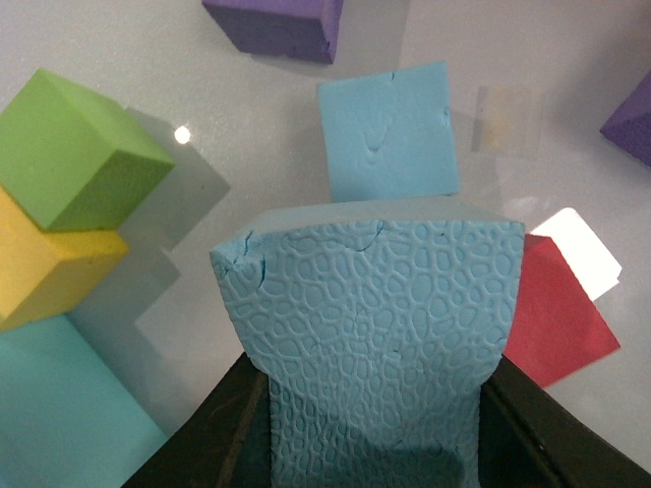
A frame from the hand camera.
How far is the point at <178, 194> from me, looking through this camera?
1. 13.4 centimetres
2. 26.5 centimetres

2. 26.5 centimetres

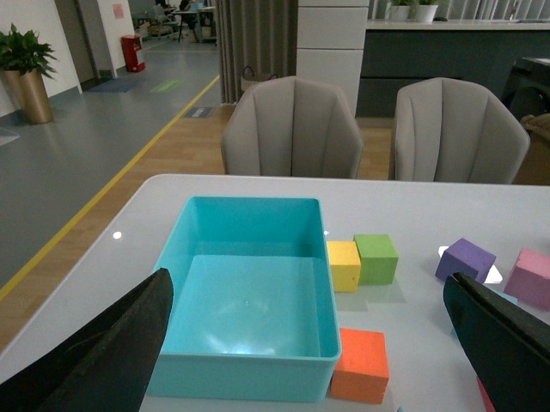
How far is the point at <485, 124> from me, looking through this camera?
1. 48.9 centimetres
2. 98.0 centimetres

2. 98.0 centimetres

